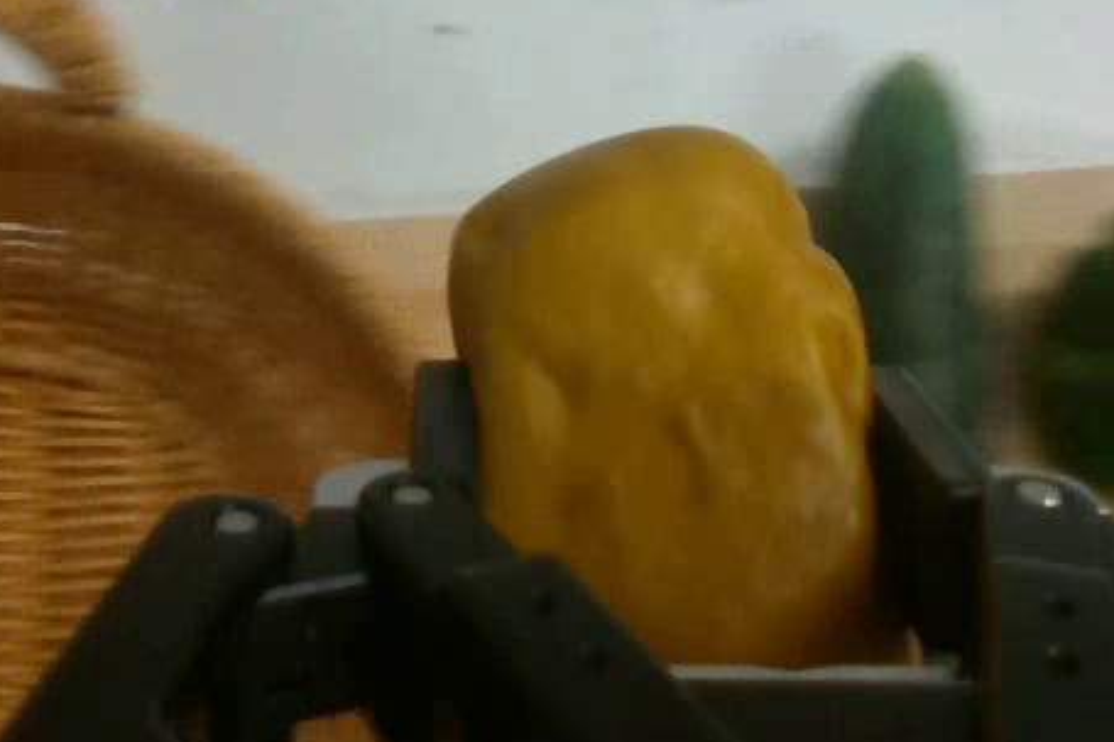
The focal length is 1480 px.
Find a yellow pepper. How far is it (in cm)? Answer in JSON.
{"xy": [662, 341], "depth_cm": 15.6}
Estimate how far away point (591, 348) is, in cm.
15.7
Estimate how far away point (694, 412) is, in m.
0.153
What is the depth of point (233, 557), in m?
0.125
